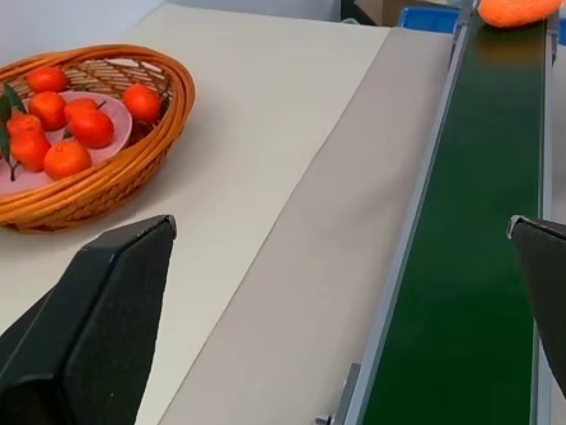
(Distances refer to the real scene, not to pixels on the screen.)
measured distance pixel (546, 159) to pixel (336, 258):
6.8 inches
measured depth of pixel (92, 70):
21.9 inches
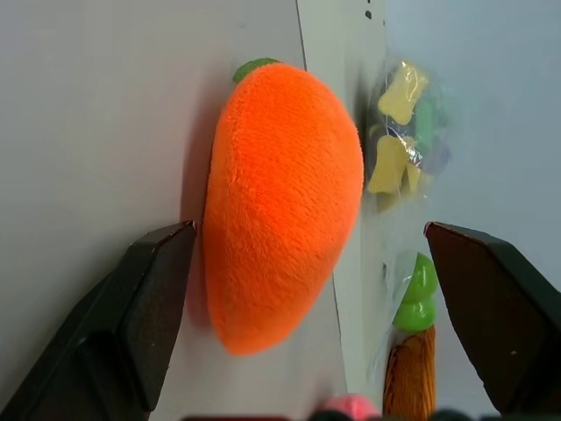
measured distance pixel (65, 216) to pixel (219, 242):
1.6 inches
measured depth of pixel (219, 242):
4.0 inches
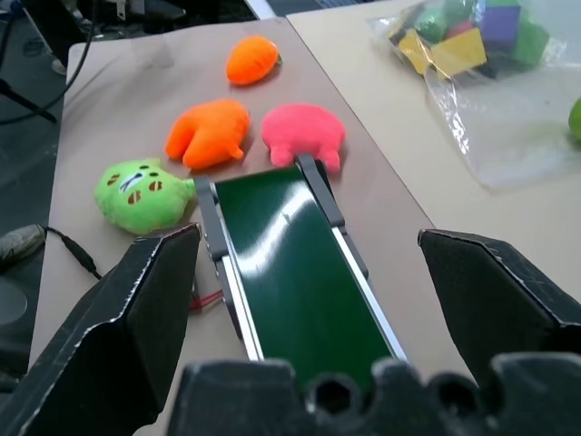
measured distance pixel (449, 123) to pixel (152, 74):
16.5 inches
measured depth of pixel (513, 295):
2.6 inches
